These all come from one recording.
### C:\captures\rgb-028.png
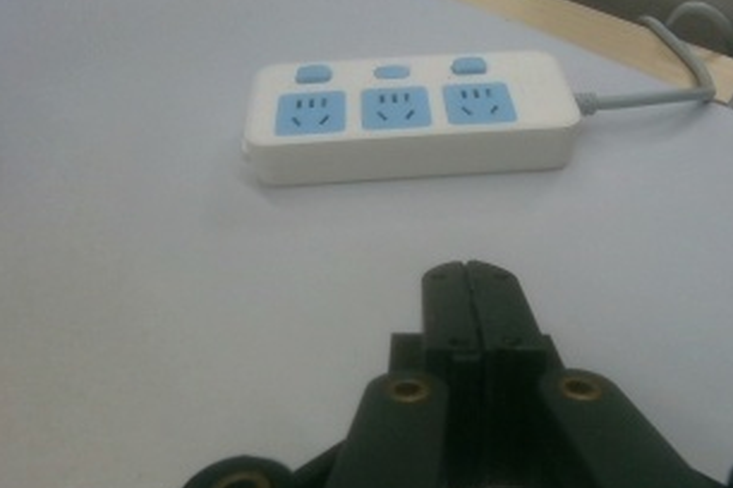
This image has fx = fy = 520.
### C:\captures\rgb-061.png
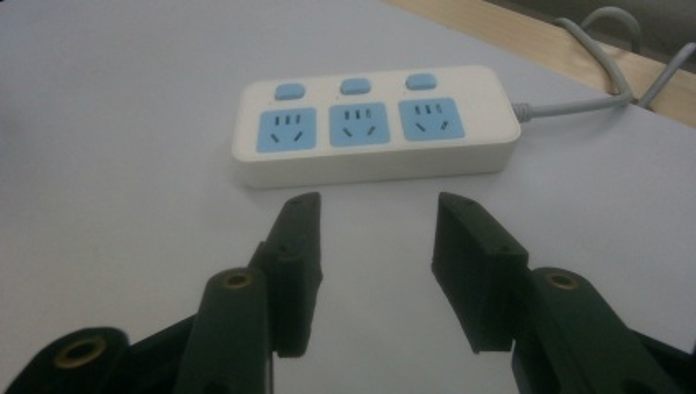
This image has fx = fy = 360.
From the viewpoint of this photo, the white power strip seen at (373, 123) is 8.2 inches away.
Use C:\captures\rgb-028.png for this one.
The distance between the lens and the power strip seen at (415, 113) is 10.1 inches.
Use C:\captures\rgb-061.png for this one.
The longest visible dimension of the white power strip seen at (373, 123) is 6.5 inches.
